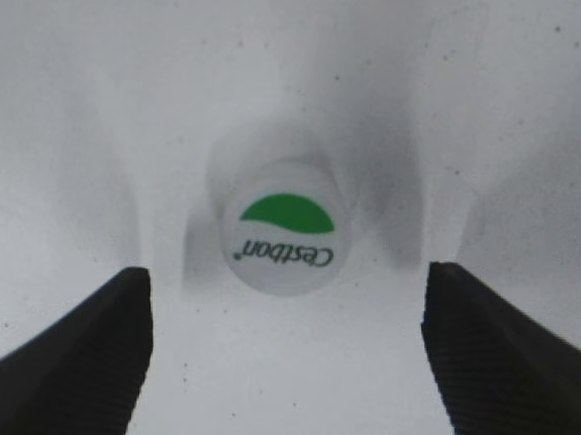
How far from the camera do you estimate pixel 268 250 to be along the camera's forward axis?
112 mm

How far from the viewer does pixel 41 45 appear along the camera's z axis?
4.25 inches

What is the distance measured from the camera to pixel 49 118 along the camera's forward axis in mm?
114

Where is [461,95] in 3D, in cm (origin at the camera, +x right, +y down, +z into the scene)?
(3.8, -2.7, 10.9)

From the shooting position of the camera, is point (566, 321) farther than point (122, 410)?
Yes

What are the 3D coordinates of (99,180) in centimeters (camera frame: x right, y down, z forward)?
(-4.5, -0.9, 11.9)

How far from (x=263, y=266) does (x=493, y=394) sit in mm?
53

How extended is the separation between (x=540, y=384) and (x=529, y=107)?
0.063 m

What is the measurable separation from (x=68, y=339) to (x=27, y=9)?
70mm

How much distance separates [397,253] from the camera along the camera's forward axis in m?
0.124

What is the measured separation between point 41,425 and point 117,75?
0.235 ft

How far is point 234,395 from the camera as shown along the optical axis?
14.1cm

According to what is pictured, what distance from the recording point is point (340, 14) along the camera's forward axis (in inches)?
4.09

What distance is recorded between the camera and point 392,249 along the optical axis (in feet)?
0.404

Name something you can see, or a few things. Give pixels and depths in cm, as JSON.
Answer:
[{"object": "cap", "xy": [284, 241], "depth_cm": 11.1}]

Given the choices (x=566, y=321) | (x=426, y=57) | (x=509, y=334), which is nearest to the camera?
(x=509, y=334)

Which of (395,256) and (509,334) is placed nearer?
(509,334)

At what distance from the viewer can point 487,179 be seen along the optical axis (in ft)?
0.380
